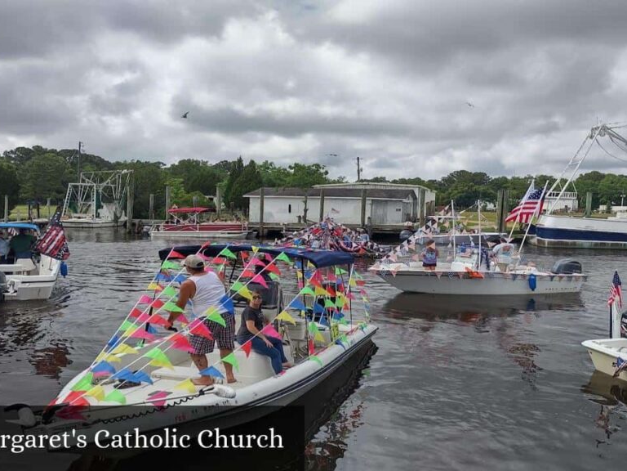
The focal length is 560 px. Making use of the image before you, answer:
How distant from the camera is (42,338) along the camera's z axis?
540 inches

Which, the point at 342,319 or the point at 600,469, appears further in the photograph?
the point at 342,319

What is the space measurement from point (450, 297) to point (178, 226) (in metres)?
35.5

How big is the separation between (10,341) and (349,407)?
8550mm

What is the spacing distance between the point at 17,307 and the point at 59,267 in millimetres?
2974

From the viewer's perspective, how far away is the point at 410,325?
16356 millimetres

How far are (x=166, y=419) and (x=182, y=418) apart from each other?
8.9 inches

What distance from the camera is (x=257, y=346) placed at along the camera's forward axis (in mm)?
8656

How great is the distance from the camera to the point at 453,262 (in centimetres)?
2108

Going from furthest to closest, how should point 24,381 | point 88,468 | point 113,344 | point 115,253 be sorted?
point 115,253 > point 24,381 > point 113,344 > point 88,468

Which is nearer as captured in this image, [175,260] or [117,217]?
[175,260]

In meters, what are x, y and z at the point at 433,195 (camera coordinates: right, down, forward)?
(14.26, -4.78, 65.53)

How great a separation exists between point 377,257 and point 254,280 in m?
26.5

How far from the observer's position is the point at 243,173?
76.1 metres

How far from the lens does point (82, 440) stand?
650cm

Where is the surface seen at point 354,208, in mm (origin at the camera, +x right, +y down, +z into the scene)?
(3968, -2618, 53309)

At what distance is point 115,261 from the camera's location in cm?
3196

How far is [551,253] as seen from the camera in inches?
1619

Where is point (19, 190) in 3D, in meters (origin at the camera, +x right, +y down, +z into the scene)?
(-42.01, -6.36, 81.03)

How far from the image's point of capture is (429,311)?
18311 millimetres

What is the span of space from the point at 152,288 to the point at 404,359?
19.7ft

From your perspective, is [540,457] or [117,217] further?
[117,217]

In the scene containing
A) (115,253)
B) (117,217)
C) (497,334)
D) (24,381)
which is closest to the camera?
(24,381)
